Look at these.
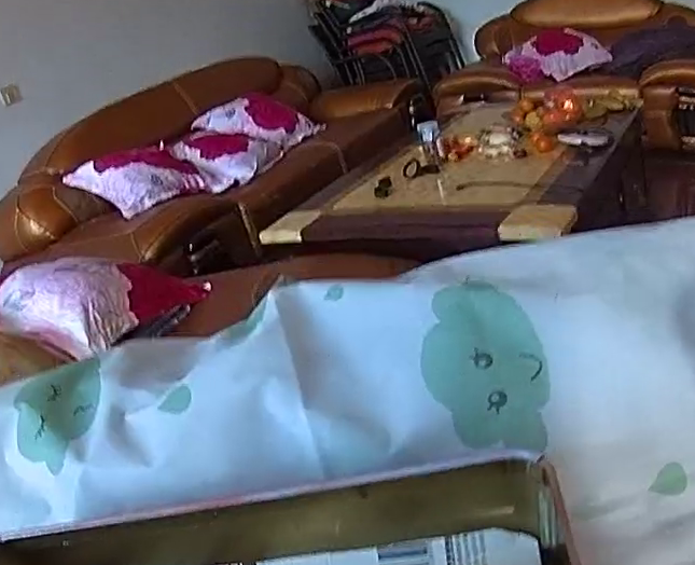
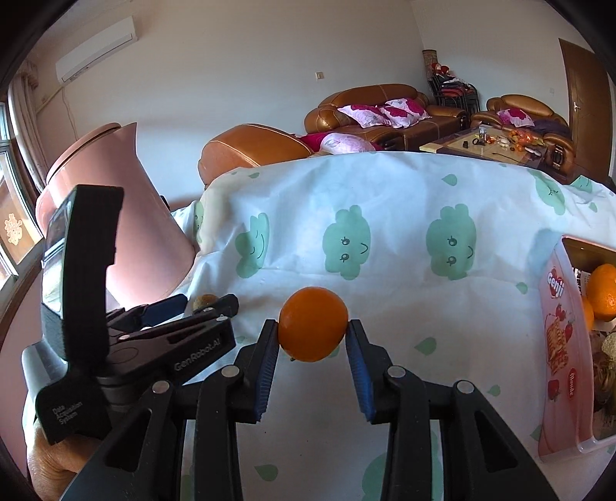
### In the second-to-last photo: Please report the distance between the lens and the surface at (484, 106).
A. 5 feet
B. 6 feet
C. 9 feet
C

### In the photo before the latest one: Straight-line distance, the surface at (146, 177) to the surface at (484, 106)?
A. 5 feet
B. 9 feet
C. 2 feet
A

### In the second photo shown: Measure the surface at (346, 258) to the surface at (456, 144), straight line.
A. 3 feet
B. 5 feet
B

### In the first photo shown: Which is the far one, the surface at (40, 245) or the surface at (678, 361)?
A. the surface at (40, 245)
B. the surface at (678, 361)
A

